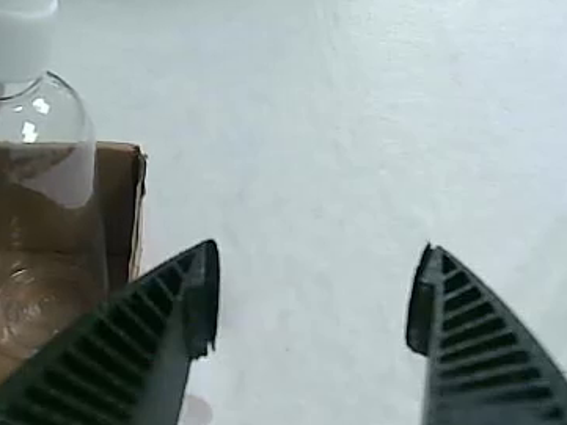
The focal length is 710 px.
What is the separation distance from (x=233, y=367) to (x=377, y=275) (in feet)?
0.228

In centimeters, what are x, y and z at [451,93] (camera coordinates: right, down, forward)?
(8.4, -6.0, 35.7)

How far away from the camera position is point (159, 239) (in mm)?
268

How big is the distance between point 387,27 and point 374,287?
181mm

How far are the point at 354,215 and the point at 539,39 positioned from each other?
0.180m

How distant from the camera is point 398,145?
0.326 meters

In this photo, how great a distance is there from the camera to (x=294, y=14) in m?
0.389

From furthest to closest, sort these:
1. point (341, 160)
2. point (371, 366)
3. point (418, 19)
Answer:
point (418, 19) > point (341, 160) > point (371, 366)

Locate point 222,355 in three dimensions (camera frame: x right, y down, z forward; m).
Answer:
(-0.021, 0.048, 0.238)

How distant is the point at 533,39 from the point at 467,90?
0.212 feet

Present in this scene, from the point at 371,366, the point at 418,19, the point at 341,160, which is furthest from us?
the point at 418,19

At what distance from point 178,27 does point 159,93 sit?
0.187 feet

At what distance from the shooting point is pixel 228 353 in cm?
23.9

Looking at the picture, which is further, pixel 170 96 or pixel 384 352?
pixel 170 96

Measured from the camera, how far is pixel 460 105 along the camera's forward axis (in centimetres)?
35.1

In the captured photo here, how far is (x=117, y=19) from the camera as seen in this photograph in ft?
1.201

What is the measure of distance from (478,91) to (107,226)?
0.687 feet

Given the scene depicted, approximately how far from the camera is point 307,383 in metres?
0.235

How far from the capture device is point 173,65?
1.137 ft

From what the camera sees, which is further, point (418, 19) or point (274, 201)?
point (418, 19)

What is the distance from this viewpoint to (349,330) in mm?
252

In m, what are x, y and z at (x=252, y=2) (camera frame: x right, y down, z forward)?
(-0.018, -0.118, 0.392)

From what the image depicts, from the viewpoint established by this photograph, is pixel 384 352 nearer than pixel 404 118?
Yes
